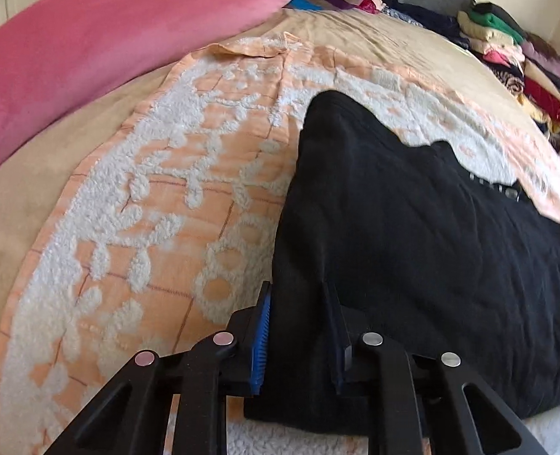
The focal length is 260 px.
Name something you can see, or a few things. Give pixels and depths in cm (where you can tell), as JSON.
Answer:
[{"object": "black garment", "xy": [423, 234], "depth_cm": 13.7}, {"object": "long pink duvet", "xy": [86, 44]}]

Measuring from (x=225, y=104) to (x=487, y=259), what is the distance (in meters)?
0.27

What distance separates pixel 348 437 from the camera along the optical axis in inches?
3.96

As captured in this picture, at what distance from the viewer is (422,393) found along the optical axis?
5.9cm

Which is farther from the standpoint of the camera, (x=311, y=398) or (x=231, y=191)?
(x=231, y=191)

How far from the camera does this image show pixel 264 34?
1.328ft

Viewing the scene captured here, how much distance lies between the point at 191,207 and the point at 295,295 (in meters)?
0.10

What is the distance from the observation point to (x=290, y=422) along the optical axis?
0.09 metres

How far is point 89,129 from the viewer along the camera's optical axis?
0.21 metres

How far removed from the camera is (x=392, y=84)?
0.32 metres

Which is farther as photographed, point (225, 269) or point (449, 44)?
point (449, 44)

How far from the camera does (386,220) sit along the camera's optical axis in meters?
0.14

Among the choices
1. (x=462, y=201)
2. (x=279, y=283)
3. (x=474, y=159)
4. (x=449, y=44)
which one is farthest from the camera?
(x=449, y=44)

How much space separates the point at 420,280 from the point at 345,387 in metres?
0.08

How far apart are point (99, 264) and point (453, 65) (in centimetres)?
98.2

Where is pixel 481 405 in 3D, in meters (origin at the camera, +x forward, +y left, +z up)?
(0.041, -0.053, -0.048)

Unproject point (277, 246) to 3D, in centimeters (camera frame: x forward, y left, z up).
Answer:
(12.5, 0.1, -0.9)

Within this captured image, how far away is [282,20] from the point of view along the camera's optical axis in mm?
513
